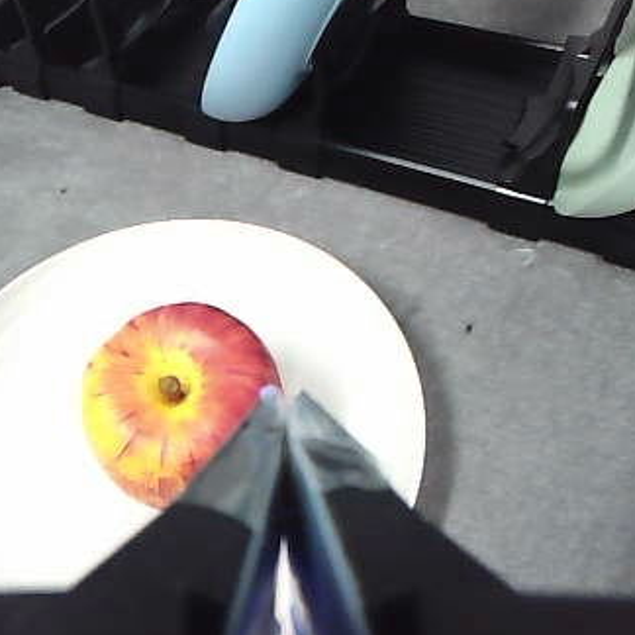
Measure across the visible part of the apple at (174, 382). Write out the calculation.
True size: about 6.5 cm
Edge pixels: (100, 463), (234, 318)
Size in the image = sqrt((234 - 100)^2 + (463 - 318)^2) = 197 px
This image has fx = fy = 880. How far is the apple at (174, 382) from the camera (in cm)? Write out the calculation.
Distance = focal length * true size / size in the image = 880 * 6.5 / 197 = 29.0 cm
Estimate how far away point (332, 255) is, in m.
0.403
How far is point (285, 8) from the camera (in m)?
0.320
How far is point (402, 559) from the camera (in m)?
0.085
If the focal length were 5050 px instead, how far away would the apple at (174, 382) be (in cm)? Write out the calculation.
Distance = focal length * true size / size in the image = 5050 * 6.5 / 197 = 166.6 cm
